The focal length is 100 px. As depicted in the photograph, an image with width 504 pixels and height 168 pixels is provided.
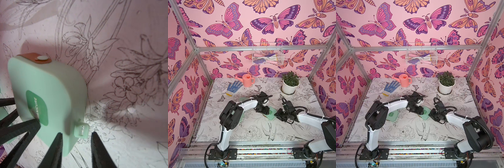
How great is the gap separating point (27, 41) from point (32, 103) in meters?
0.079

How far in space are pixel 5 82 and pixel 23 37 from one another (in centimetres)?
13.7

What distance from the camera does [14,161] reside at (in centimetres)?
11.4

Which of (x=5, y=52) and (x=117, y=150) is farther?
(x=5, y=52)

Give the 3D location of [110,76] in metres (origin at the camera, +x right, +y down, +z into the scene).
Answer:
(0.023, -0.006, 0.088)

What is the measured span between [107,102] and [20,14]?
0.145m

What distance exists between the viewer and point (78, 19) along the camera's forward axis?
85mm

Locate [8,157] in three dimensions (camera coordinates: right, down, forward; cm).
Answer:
(-8.8, 8.0, 11.2)

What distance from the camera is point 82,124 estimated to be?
4.03 inches

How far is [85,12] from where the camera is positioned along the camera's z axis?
81 mm

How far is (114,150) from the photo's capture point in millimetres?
114

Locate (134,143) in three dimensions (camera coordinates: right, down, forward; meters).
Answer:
(0.047, 0.052, 0.099)

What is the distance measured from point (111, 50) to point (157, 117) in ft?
0.193

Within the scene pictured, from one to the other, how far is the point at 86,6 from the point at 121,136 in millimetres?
115

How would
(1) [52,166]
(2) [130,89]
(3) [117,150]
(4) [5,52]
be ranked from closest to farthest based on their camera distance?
1. (1) [52,166]
2. (2) [130,89]
3. (3) [117,150]
4. (4) [5,52]

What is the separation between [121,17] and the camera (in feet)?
0.231

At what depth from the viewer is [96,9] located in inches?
3.00

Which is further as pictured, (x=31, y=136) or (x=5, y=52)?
(x=5, y=52)

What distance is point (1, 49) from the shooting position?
17.6 centimetres

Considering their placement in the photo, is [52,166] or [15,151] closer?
[52,166]

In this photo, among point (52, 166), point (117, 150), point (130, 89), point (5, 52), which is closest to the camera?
point (52, 166)

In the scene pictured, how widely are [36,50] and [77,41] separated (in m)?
0.066

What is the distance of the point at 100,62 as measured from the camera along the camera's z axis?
0.089 metres
